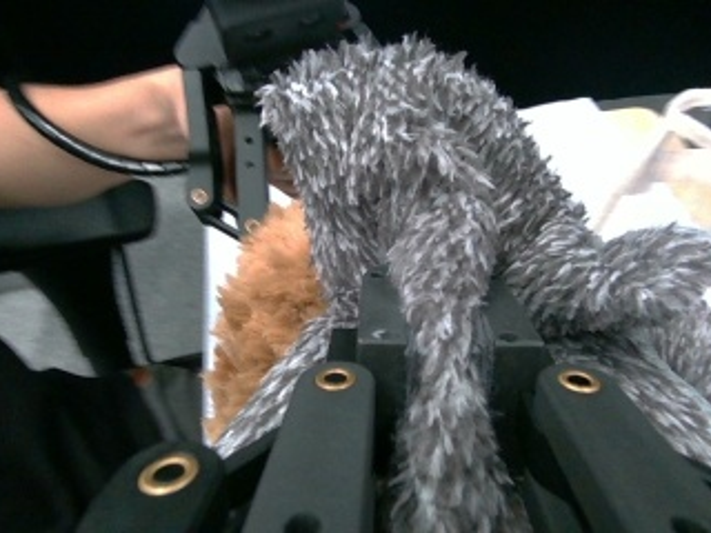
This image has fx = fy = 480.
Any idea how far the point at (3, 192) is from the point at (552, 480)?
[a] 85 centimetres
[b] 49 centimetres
b
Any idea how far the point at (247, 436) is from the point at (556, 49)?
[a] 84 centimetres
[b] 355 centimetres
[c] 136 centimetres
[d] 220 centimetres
c
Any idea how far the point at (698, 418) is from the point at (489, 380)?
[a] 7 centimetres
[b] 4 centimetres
b
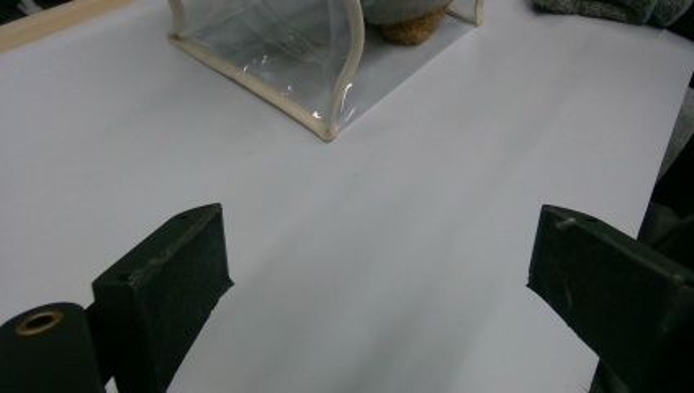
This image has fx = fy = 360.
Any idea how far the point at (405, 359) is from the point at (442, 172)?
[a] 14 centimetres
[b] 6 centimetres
a
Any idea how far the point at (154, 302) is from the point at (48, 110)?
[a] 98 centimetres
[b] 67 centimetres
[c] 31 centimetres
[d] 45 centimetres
c
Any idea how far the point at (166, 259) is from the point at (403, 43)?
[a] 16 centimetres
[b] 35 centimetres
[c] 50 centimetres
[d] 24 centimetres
b
